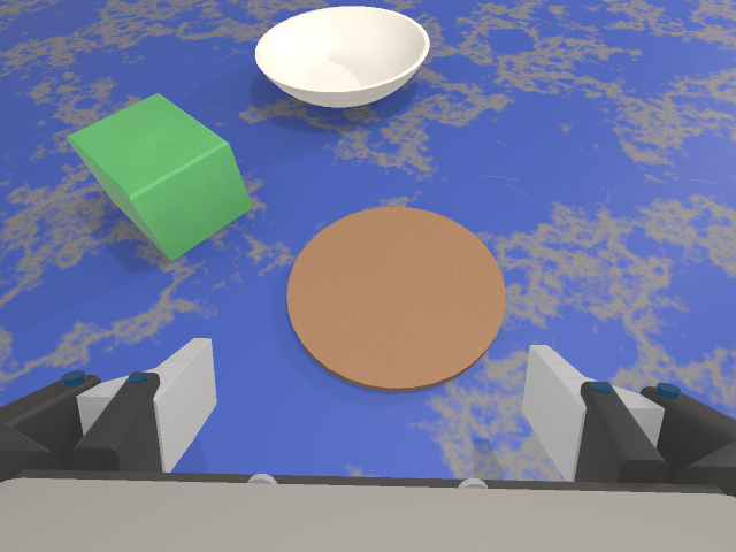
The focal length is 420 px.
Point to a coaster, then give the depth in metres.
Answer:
(396,299), 0.190 metres

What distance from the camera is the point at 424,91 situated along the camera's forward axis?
29.5 cm

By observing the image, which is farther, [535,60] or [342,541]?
[535,60]

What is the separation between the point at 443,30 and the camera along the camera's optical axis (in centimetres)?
34.6

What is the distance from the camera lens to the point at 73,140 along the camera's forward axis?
7.97 inches

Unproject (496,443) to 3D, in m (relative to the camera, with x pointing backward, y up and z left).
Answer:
(-0.156, -0.062, -0.047)

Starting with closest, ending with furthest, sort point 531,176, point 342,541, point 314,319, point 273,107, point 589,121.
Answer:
point 342,541
point 314,319
point 531,176
point 589,121
point 273,107

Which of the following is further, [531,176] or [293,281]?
[531,176]

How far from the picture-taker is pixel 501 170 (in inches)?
9.57

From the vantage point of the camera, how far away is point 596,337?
0.588 ft

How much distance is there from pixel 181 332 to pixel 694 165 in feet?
0.95

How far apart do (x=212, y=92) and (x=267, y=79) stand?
41 mm

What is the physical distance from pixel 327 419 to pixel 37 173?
242 millimetres

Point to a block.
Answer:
(165, 173)

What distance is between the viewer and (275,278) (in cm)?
20.4

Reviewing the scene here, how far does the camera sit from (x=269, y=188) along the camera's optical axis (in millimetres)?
243

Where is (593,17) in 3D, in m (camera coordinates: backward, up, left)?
(-0.349, 0.214, -0.187)

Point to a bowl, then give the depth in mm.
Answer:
[343, 54], 319 mm

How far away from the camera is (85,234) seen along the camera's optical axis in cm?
22.7

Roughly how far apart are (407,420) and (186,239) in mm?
138
